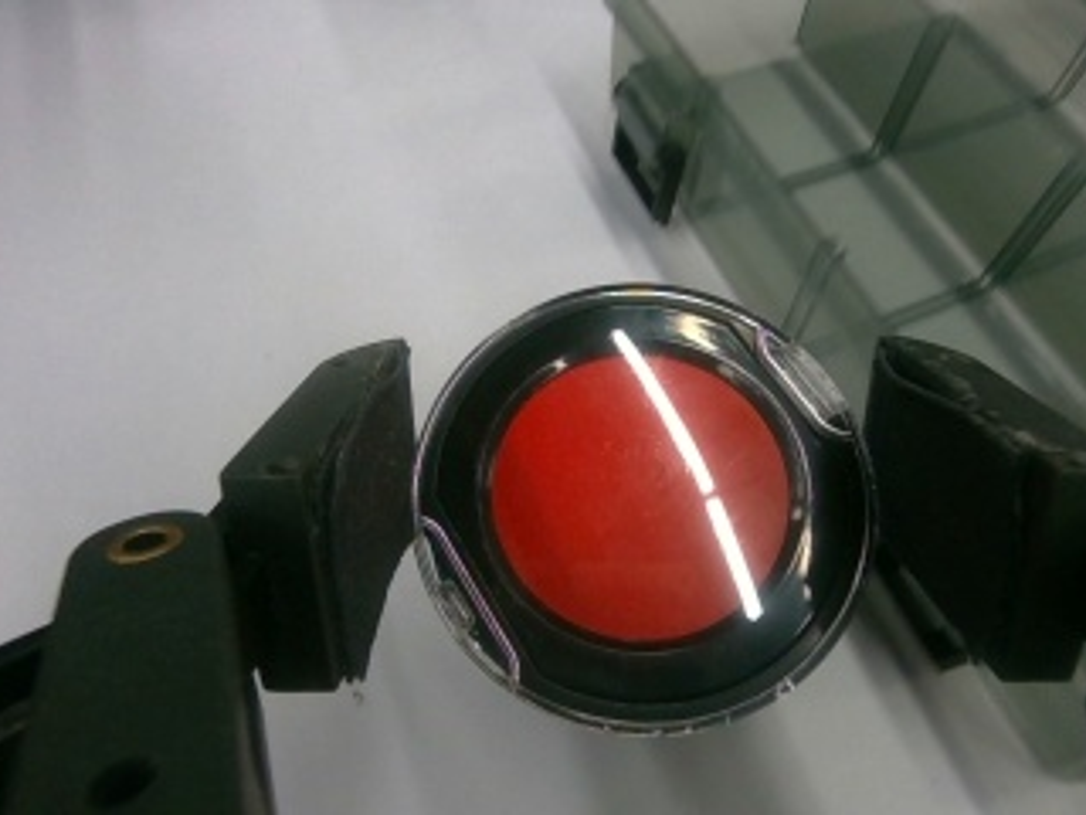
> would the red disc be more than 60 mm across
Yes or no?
no
